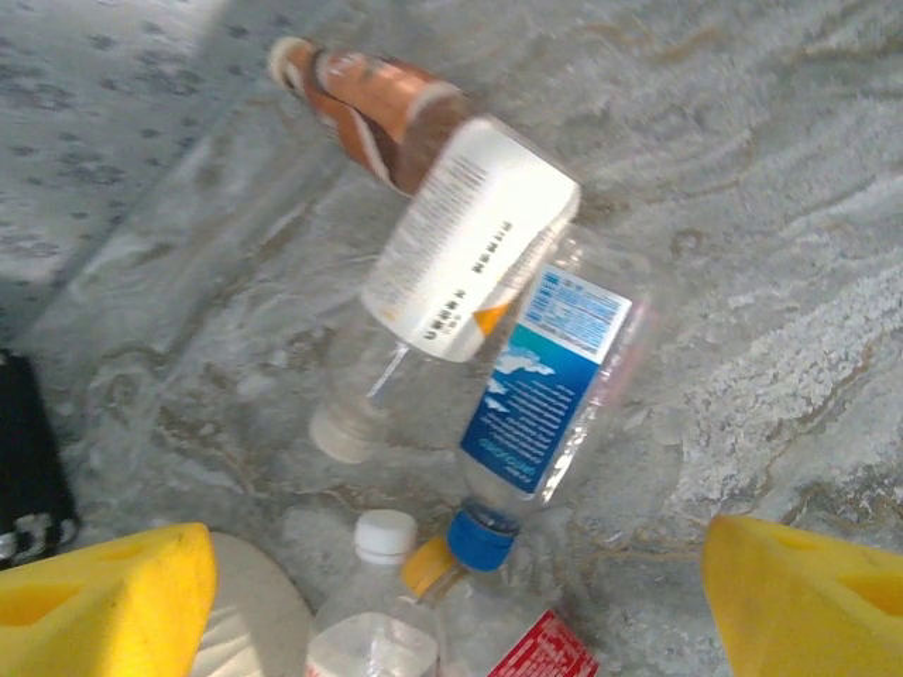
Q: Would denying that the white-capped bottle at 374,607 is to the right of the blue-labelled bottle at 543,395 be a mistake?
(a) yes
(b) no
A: (b)
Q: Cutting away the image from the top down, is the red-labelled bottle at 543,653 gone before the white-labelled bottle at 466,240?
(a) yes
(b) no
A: (b)
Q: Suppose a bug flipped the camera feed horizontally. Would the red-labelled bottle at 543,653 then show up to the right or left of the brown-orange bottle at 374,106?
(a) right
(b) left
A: (b)
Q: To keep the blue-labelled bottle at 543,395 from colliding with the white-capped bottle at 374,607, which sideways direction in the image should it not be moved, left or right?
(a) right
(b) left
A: (b)
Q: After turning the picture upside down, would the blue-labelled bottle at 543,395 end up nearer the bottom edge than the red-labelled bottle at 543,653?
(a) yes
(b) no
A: (a)
